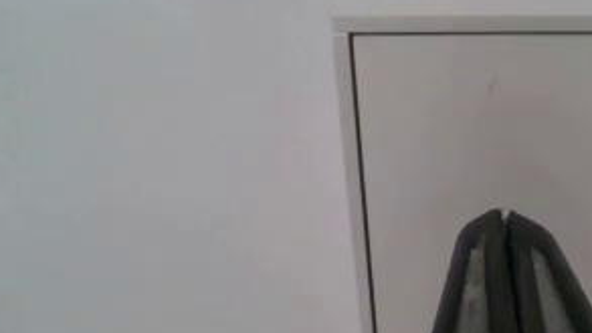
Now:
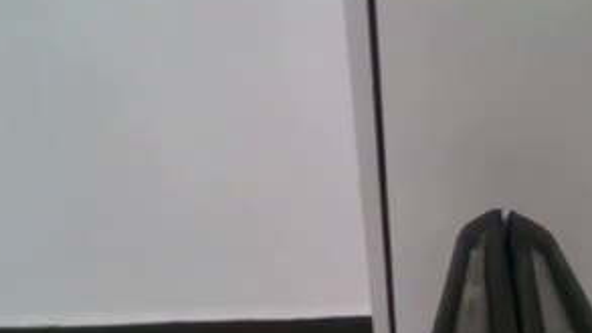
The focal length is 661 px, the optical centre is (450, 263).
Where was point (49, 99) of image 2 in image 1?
[154, 256]
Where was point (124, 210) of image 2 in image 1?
[198, 321]
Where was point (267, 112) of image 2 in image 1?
[303, 262]
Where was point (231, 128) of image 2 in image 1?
[277, 271]
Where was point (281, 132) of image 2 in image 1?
[312, 274]
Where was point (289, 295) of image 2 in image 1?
out of view
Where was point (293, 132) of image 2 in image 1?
[320, 274]
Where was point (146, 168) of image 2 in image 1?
[216, 295]
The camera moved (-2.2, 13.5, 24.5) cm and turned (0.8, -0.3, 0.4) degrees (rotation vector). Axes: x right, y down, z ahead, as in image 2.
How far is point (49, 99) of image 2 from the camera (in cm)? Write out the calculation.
In image 1: (154, 256)
Lens distortion: small
Corrected for the turn = (154, 256) rotated by (-0.8, 0.3, -0.4) degrees = (158, 267)
Shift in y = 267 - 99 = 168 px
Pixels from centre = 267 - 263 = 4 px
Depth = (focal length * move down - pixels from centre * move ahead) / shift = (661 * 13.5 - 4 * 24.5) / 168 = (8923.5 - 98) / 168 = 8825.5 / 168 = 52.5 cm
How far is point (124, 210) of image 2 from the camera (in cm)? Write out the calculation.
In image 1: (198, 321)
Lens distortion: small
Corrected for the turn = (198, 321) rotated by (-0.8, 0.3, -0.4) degrees = (202, 332)
Shift in y = 332 - 210 = 122 px
Pixels from centre = 332 - 263 = 69 px
Depth = (focal length * move down - pixels from centre * move ahead) / shift = (661 * 13.5 - 69 * 24.5) / 122 = (8923.5 - 1690.5) / 122 = 7233 / 122 = 59.3 cm
